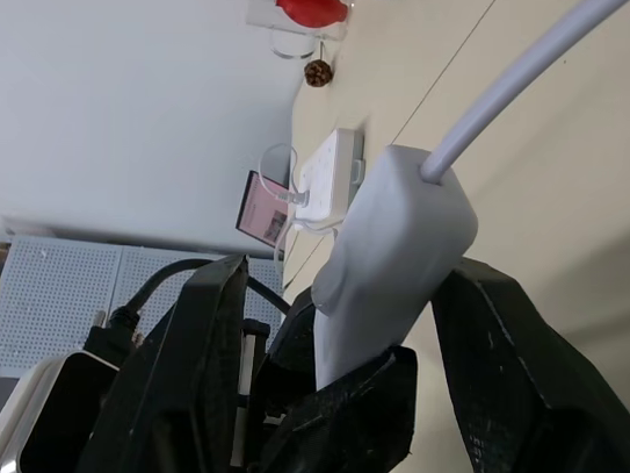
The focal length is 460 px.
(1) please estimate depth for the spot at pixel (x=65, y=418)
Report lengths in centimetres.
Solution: 13.4
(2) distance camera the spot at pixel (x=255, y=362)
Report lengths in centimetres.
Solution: 16.3
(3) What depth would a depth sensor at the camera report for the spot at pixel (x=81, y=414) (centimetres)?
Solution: 13.9
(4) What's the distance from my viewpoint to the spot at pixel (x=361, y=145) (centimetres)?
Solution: 43.3
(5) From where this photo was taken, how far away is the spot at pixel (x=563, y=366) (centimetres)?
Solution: 6.5
